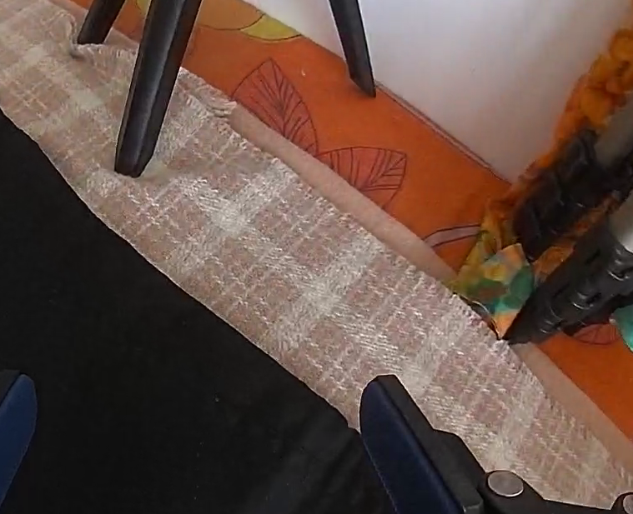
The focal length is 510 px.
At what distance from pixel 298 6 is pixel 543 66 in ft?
0.48

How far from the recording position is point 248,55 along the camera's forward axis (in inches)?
10.66

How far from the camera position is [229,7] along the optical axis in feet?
0.97

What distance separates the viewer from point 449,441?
0.09 meters

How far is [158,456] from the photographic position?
5.59 inches

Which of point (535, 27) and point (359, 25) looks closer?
point (535, 27)

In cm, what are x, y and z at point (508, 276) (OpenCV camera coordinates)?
(7.7, 0.8, 19.4)

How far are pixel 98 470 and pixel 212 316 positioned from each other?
0.213ft

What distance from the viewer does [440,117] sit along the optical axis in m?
0.27

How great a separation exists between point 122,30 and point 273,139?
128 mm

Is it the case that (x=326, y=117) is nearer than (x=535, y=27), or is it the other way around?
(x=535, y=27)

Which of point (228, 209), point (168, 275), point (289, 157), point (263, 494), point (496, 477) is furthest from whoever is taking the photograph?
point (289, 157)

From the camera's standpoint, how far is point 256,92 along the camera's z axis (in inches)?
10.03

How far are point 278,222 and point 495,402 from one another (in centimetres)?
11.5

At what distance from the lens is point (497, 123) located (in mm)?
248

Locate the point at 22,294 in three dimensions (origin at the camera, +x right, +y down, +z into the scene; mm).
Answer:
(-99, 14, 154)

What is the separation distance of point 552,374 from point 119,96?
23.3 cm

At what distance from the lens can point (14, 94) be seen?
0.21 metres

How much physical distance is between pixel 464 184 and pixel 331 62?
10.3cm

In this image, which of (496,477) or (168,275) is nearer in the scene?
(496,477)

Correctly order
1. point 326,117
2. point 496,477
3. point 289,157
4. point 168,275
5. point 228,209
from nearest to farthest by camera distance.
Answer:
point 496,477, point 168,275, point 228,209, point 289,157, point 326,117

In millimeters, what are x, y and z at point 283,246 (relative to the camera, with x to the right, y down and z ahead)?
(-13, -4, 202)

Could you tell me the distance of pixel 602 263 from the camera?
15.7 centimetres
